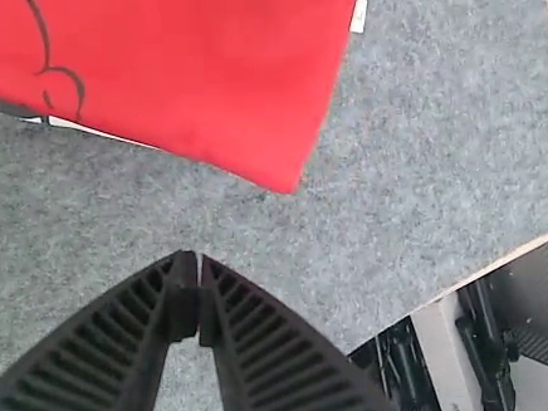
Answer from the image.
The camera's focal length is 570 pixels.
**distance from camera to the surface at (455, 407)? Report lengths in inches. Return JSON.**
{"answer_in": 44}

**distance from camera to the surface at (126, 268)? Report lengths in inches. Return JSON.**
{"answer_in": 11}

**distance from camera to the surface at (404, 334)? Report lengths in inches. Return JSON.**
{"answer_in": 45}

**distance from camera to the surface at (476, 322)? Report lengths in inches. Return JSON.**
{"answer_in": 44}

